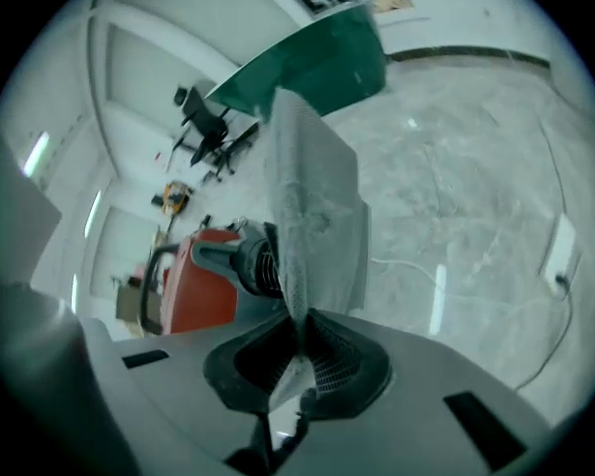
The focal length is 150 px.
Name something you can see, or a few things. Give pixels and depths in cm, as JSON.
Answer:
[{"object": "red vacuum", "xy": [198, 281], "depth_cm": 12.7}, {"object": "ribbed black port", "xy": [250, 262], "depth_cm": 12.9}]

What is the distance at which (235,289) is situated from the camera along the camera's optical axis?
14.9 centimetres

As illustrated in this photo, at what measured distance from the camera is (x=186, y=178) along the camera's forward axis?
214.1cm

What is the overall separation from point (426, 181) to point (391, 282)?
0.355m

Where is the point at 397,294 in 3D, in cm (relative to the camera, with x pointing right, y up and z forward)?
(27.7, -15.7, 34.7)

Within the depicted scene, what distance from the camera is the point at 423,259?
332mm

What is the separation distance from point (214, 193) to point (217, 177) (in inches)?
8.57

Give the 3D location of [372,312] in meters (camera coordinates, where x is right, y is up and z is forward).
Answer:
(0.218, -0.216, 0.368)

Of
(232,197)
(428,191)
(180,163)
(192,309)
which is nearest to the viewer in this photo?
(192,309)

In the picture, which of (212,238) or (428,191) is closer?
(212,238)

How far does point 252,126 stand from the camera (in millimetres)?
1568

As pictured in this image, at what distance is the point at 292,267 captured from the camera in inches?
3.76

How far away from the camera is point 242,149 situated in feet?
5.454

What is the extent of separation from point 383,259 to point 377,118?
70.3 centimetres

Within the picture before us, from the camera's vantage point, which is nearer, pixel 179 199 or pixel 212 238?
pixel 212 238

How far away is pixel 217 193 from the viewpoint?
65.15 inches

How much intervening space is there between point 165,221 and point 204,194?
148.82 inches

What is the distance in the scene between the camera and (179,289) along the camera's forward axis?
0.114 m
